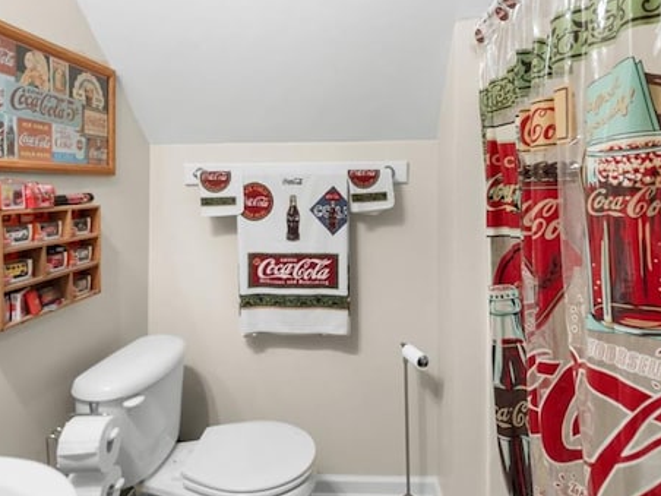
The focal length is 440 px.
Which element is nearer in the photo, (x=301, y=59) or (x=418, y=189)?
(x=301, y=59)

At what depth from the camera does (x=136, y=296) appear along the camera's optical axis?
6.18 ft

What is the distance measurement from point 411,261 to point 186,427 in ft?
4.10

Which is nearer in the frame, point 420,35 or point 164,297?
point 420,35

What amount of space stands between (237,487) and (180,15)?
1532 millimetres

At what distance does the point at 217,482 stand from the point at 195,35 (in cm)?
147

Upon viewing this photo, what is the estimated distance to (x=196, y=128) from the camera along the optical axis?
6.00 ft

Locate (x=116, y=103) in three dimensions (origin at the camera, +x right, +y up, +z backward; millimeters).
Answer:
(-827, 560, -1652)

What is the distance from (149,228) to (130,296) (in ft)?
1.02

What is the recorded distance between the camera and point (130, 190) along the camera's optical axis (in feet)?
5.87

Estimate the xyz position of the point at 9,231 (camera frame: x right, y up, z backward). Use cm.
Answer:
(-83, 4, -112)

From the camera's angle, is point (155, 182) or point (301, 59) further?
point (155, 182)

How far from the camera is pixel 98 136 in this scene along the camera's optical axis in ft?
5.08

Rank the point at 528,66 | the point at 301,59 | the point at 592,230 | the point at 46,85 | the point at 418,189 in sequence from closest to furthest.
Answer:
the point at 592,230
the point at 528,66
the point at 46,85
the point at 301,59
the point at 418,189

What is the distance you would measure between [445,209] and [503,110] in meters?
0.62

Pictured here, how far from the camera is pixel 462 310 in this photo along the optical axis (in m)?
1.48

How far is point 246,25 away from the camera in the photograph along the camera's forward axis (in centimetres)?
147

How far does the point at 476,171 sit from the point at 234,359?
1.29 m

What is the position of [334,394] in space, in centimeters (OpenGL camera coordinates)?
(1, -64, -197)

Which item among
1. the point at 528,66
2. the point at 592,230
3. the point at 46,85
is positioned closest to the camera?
the point at 592,230

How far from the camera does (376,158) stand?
187 cm

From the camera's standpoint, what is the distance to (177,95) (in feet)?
5.60

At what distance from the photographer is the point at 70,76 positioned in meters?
1.40
